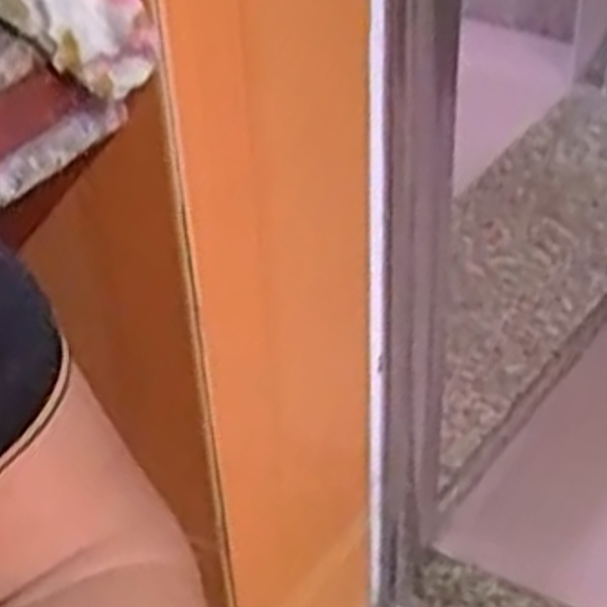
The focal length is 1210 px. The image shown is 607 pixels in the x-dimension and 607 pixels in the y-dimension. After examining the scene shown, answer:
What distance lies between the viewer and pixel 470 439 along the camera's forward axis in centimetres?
112.6

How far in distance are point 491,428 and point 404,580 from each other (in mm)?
182

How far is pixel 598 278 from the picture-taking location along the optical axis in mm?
1315

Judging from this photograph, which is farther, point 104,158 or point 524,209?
point 524,209

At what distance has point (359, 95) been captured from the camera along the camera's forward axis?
65.6cm

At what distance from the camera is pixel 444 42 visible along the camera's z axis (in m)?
0.689

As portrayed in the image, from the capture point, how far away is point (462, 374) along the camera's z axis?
1184 millimetres

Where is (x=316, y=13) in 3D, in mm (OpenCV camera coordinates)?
(6, -133, 578)

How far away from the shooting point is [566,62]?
1412mm

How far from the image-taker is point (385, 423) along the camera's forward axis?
33.77 inches

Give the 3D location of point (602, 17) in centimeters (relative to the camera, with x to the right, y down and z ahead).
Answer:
(30.2, -28.6, 125.9)

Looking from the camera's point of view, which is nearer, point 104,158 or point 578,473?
point 104,158

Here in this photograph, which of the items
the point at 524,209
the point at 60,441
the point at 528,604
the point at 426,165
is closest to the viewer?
the point at 60,441

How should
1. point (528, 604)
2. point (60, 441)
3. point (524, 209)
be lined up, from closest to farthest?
point (60, 441) → point (528, 604) → point (524, 209)

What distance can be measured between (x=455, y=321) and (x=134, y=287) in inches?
25.23

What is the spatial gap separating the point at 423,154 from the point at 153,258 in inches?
8.71

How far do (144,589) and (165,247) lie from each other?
297 mm

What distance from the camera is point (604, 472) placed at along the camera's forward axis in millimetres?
1455

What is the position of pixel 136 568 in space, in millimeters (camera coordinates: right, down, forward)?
(-47, 74, 334)

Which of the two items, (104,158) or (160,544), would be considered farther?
(104,158)

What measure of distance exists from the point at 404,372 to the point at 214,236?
0.256m

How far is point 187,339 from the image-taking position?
62.8 cm

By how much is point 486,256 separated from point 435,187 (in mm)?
564
